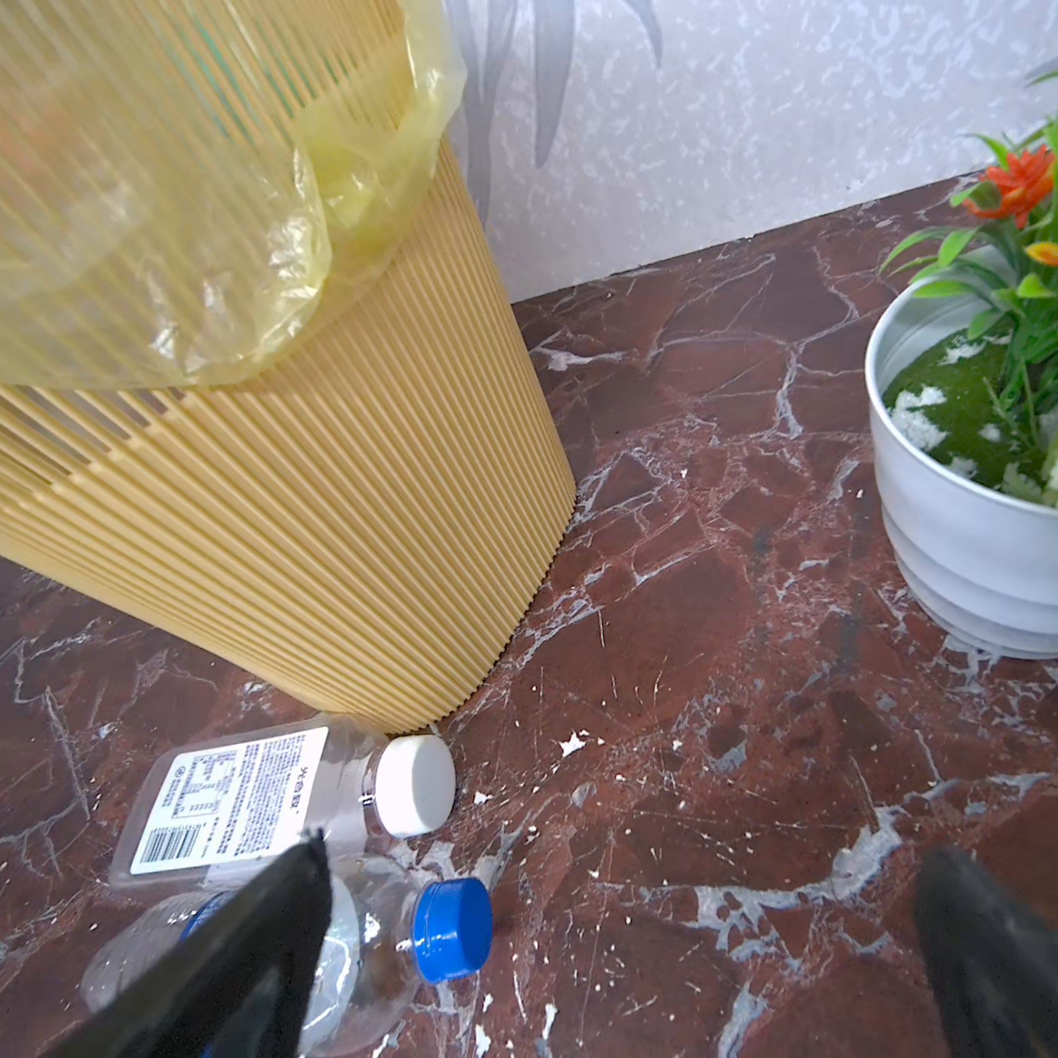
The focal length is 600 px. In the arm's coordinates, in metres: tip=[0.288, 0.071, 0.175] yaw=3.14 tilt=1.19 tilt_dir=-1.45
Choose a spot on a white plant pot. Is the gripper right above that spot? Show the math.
White plant pot: pixel (991, 570)
Spot straight below the gripper: (747, 983)
Gap right in the image: about 0.105 m
Gap up in the image: about 0.093 m
Image right, in the arm's axes = (cos(yaw), sin(yaw)) = (cos(3.14), sin(3.14)) = (-1.000, 0.002)
Image up, in the arm's axes = (-sin(yaw), cos(yaw)) = (-0.002, -1.000)
Move = gap right * image right + gap up * image up = 0.105 * (-1.000, 0.002) + 0.093 * (-0.002, -1.000) = (-0.105, -0.093) m
Target = tip + move = (0.288, 0.071) + (-0.105, -0.093) = (0.183, -0.022) m
Length of the move = sqrt((-0.105)^2 + (-0.093)^2) = 0.140 m
Lined up (within 0.02 m)? 0.140 >= 0.02, so no
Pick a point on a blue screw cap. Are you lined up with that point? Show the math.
Blue screw cap: pixel (456, 912)
Spot straight below the gripper: (747, 983)
Gap right in the image: about -0.098 m
Gap up in the image: about 0.020 m
Image right, in the arm's axes = (cos(yaw), sin(yaw)) = (cos(3.14), sin(3.14)) = (-1.000, 0.002)
Image up, in the arm's axes = (-sin(yaw), cos(yaw)) = (-0.002, -1.000)
Move = gap right * image right + gap up * image up = -0.098 * (-1.000, 0.002) + 0.020 * (-0.002, -1.000) = (0.098, -0.020) m
Target = tip + move = (0.288, 0.071) + (0.098, -0.020) = (0.386, 0.051) m
Length of the move = sqrt(0.098^2 + (-0.020)^2) = 0.100 m
Lined up (within 0.02 m)? 0.100 >= 0.02, so no
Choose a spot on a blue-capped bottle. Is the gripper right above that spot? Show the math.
Blue-capped bottle: pixel (409, 935)
Spot straight below the gripper: (747, 983)
Gap right in the image: about -0.123 m
Gap up in the image: about 0.016 m
Image right, in the arm's axes = (cos(yaw), sin(yaw)) = (cos(3.14), sin(3.14)) = (-1.000, 0.002)
Image up, in the arm's axes = (-sin(yaw), cos(yaw)) = (-0.002, -1.000)
Move = gap right * image right + gap up * image up = -0.123 * (-1.000, 0.002) + 0.016 * (-0.002, -1.000) = (0.123, -0.016) m
Target = tip + move = (0.288, 0.071) + (0.123, -0.016) = (0.411, 0.055) m
Length of the move = sqrt(0.123^2 + (-0.016)^2) = 0.124 m
Lined up (within 0.02 m)? 0.124 >= 0.02, so no
